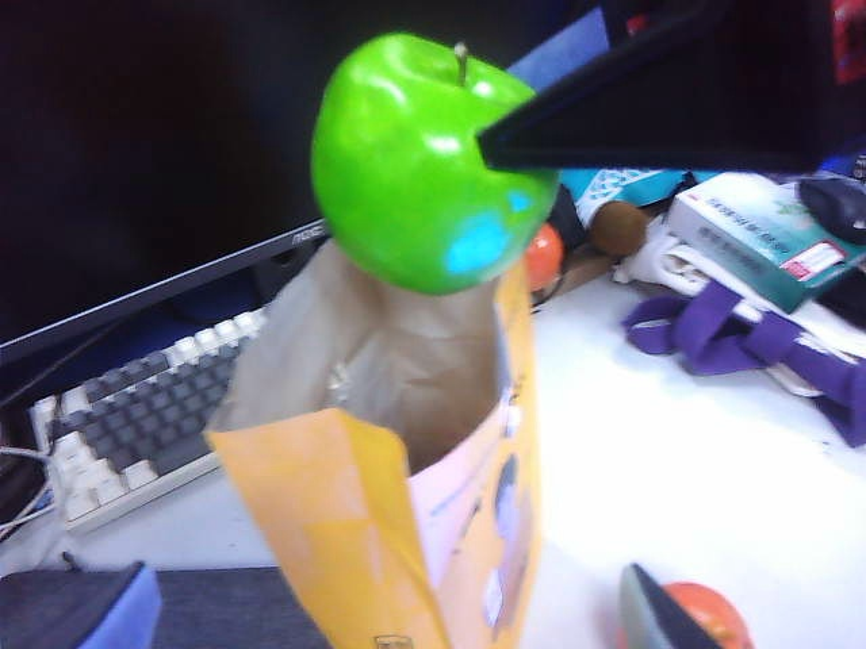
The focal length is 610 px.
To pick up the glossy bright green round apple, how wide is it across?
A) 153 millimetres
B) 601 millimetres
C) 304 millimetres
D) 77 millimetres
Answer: D)
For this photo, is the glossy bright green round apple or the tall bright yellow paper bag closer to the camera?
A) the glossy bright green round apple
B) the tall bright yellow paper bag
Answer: A)
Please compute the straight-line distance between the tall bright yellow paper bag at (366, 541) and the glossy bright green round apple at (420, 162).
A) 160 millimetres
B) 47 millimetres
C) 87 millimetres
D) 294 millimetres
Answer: A)
